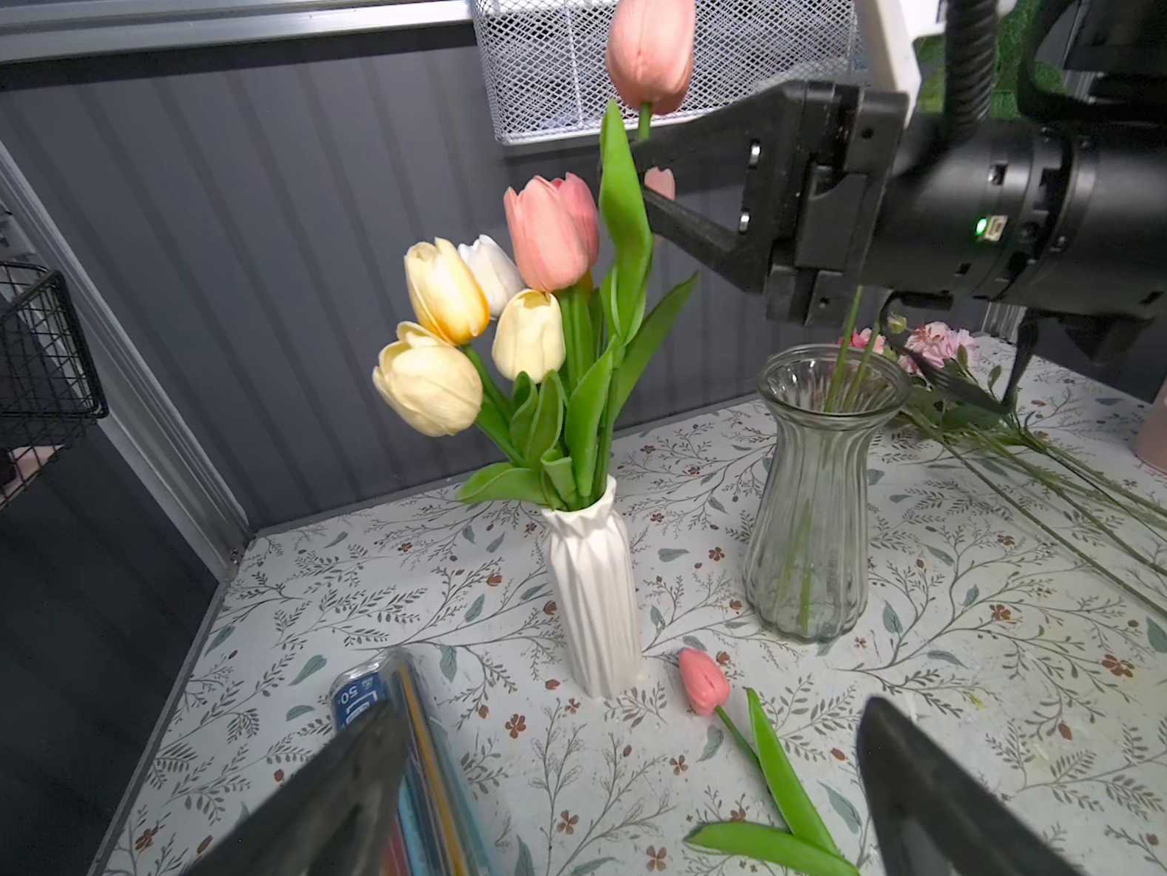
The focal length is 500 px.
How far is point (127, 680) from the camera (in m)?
0.448
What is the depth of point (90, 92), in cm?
40.4
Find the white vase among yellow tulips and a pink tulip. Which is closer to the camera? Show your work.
White vase among yellow tulips: at (596, 605), depth ≈ 33.8 cm
Pink tulip: at (649, 54), depth ≈ 18.2 cm
Compare the depths: 18.2 < 33.8
Answer: pink tulip
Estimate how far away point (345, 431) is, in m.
0.600
